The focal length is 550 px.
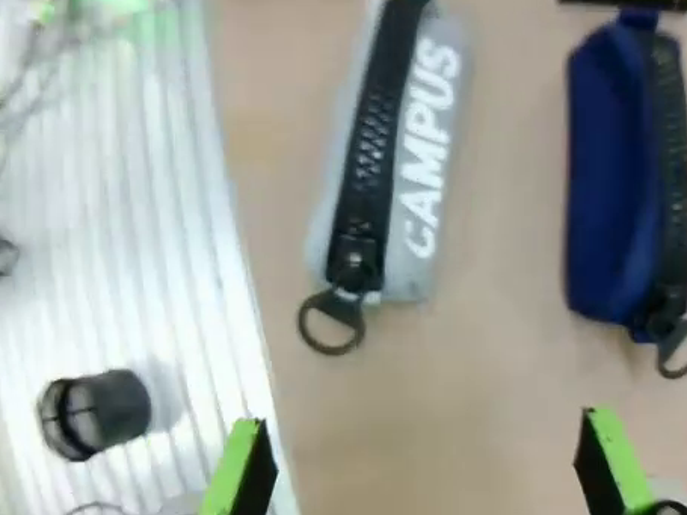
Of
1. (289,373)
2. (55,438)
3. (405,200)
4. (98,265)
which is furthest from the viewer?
(98,265)

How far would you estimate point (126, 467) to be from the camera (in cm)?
53.5

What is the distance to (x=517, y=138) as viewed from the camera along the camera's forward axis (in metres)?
0.38

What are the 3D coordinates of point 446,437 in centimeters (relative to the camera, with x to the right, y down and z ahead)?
(7.0, 12.5, 36.4)

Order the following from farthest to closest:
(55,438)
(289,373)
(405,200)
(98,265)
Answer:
(98,265), (55,438), (289,373), (405,200)

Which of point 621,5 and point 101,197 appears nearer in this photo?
point 621,5

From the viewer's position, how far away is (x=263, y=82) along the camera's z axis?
0.42 meters

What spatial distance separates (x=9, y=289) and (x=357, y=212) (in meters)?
0.50

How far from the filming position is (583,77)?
13.87 inches

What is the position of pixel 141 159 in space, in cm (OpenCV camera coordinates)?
(-22.4, -10.9, 57.6)

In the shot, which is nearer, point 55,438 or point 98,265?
point 55,438

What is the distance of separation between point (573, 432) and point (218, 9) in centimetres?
43.7

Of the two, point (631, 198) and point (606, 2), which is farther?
point (606, 2)

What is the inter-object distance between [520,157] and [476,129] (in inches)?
1.50

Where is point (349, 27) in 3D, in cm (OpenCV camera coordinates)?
(0.2, -18.1, 41.1)

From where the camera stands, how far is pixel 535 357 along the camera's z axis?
14.18 inches

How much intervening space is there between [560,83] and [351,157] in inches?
7.52

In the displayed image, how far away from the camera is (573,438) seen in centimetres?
34.9

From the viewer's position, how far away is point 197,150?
0.57 metres

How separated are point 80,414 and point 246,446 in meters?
0.41

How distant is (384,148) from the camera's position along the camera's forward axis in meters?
0.30

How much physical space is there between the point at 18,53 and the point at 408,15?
591mm

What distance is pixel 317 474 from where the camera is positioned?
1.226 feet
